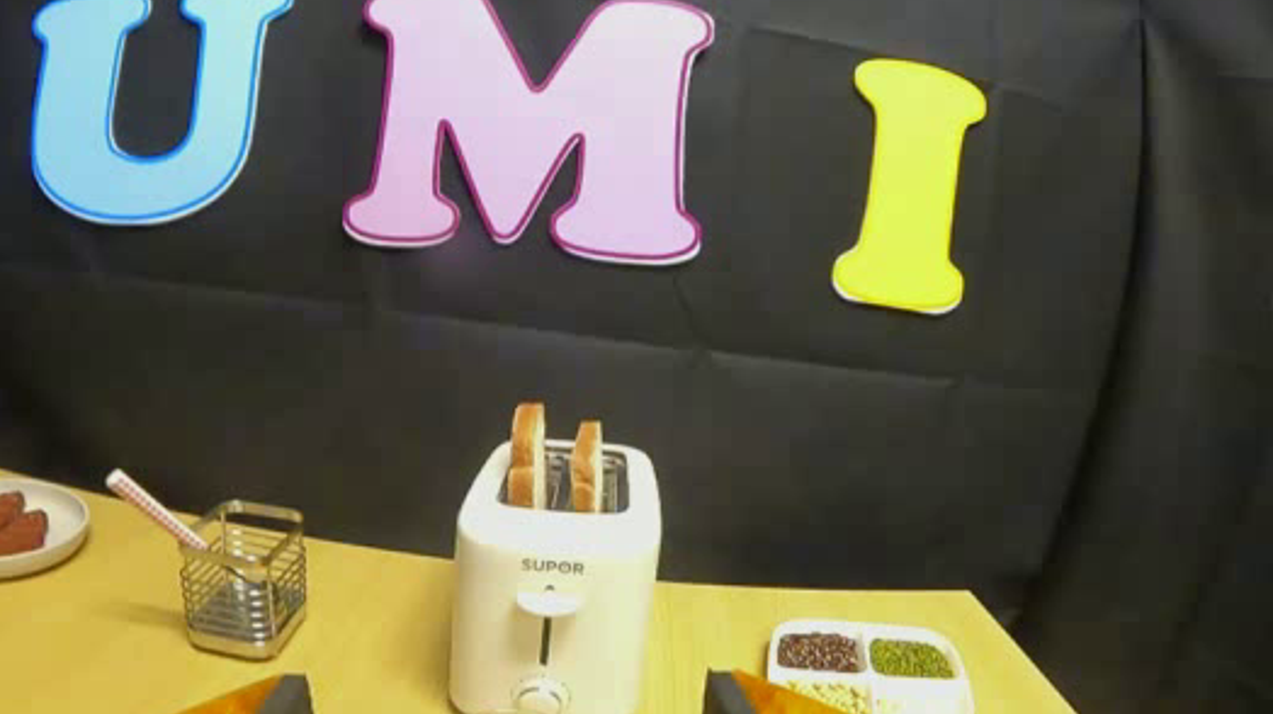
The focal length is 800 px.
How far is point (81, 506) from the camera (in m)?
0.660
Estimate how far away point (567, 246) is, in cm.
72.1
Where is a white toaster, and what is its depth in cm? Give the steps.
Position in the image: (557, 569)
Opposite edges: (455, 576), (651, 592)
Apparent span = √((651 − 455)² + (592 − 576)²) = 197 px
Actual span ≈ 10.7 cm
Depth = focal length × actual span / apparent span = 800 × 10.7 / 197 = 43.5 cm
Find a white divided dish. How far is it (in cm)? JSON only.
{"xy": [914, 703], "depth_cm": 42.9}
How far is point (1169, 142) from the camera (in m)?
0.656
